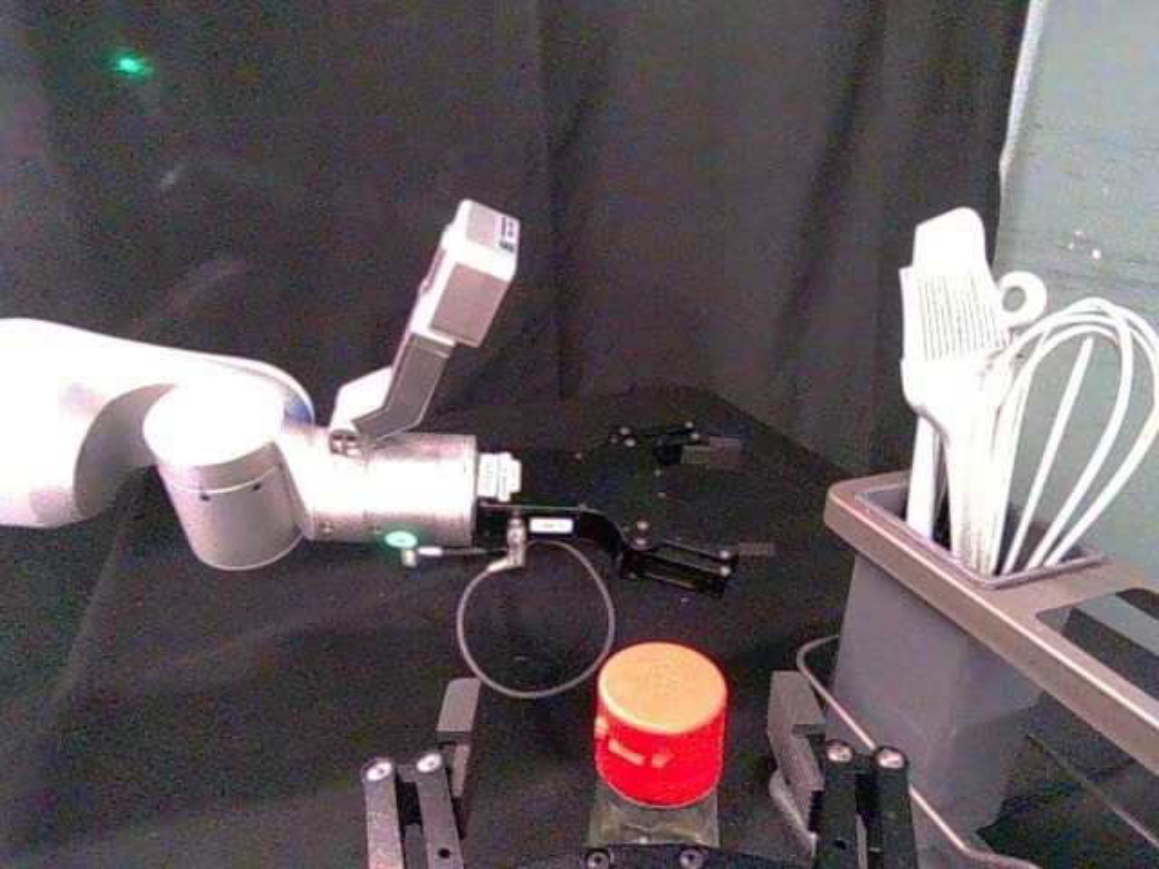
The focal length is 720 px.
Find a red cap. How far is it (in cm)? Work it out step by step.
Location: (661, 696)
Edge pixels: (654, 803), (665, 643)
Apparent size = sqrt((665 - 654)**2 + (803 - 643)**2) = 160 px
Real size ~ 3.5 cm
Distance = focal length * real size / apparent size = 720 * 3.5 / 160 = 15.8 cm
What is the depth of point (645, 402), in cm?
80.1
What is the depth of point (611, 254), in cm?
76.4
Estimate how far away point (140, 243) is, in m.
0.66
